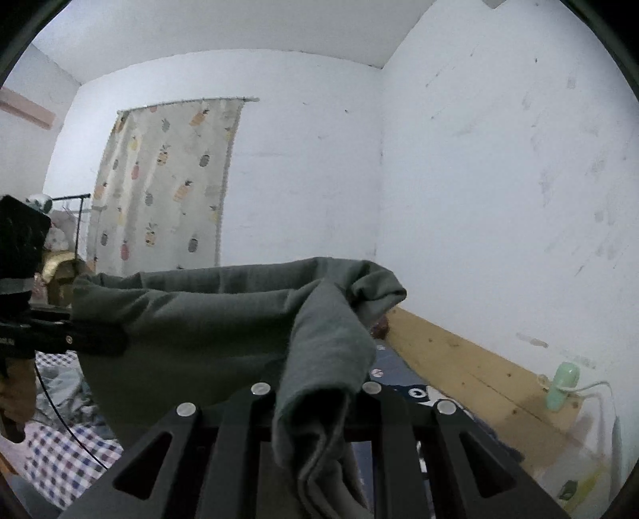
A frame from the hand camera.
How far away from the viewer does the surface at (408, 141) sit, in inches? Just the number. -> 48.3
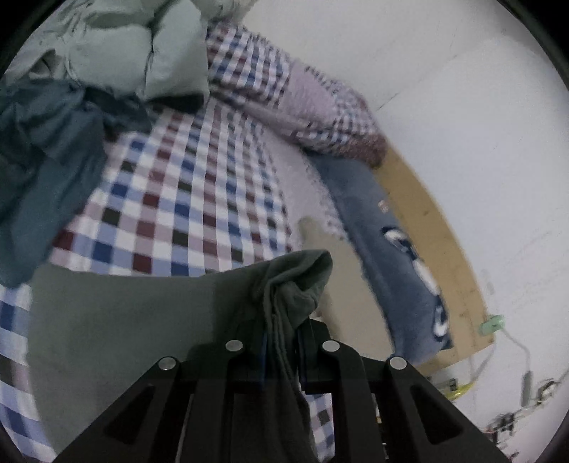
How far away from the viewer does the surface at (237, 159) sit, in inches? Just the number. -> 18.2
